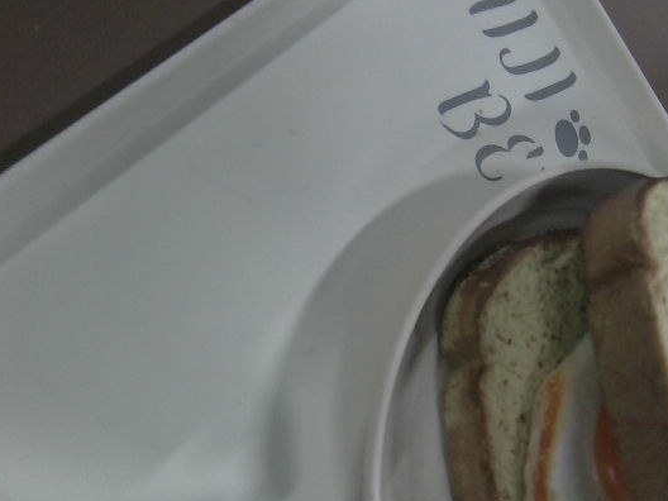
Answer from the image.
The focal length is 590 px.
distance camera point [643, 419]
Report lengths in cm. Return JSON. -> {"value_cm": 16.6}
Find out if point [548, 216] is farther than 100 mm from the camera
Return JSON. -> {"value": true}
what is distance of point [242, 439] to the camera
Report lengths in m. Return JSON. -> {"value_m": 0.168}
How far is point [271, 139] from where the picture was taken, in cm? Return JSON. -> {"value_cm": 17.8}
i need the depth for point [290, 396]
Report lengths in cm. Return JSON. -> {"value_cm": 17.5}
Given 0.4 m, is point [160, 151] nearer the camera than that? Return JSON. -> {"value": true}
